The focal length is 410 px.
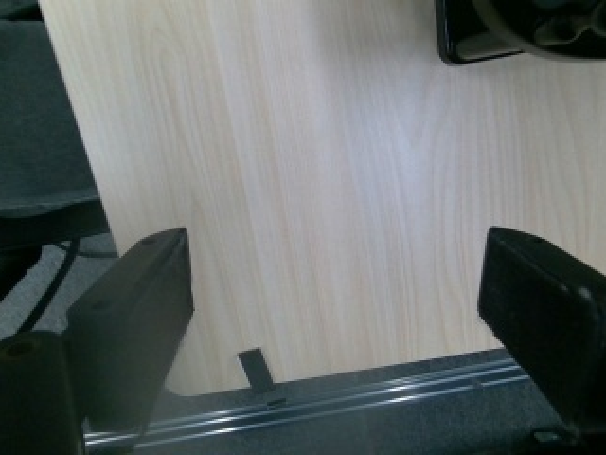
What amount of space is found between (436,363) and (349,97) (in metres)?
1.042

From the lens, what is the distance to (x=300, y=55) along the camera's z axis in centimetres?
28.3

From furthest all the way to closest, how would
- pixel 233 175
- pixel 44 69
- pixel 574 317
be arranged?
1. pixel 44 69
2. pixel 233 175
3. pixel 574 317

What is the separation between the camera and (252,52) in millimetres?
282

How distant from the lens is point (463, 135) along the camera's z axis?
0.998 feet

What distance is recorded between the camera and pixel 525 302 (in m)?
0.084

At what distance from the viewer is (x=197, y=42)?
0.912ft

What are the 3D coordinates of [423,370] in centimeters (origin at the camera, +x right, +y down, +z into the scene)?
(34.0, 40.5, 116.4)

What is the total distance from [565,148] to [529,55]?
0.250 feet

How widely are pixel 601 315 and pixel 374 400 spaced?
1236mm

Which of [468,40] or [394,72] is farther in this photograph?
[394,72]

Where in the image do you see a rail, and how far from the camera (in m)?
(355,393), 1.179 m

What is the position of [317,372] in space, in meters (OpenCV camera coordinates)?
(0.013, 0.129, 0.367)

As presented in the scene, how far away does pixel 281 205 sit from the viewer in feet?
1.037

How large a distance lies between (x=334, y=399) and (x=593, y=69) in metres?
1.084

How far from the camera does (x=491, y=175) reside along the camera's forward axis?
0.315 metres

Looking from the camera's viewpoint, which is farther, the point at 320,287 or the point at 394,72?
the point at 320,287

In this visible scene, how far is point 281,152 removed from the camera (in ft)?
0.996
